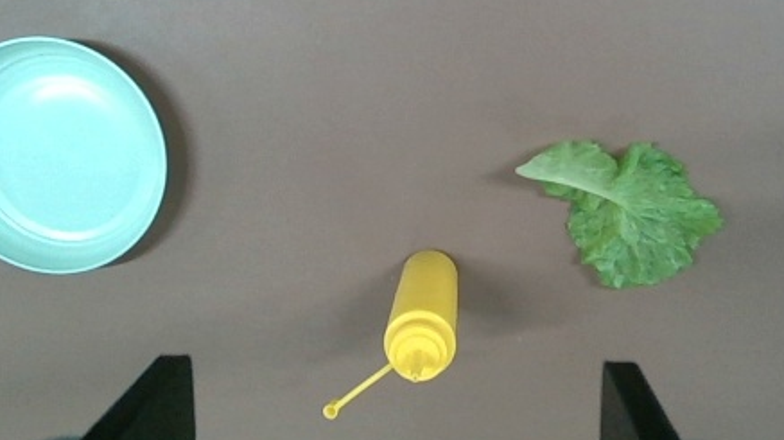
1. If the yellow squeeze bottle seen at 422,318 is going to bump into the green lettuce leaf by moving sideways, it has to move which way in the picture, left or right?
right
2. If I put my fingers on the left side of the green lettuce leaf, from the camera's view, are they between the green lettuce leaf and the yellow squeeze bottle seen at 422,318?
yes
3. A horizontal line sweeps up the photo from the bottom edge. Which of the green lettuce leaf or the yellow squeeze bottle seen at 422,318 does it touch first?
the yellow squeeze bottle
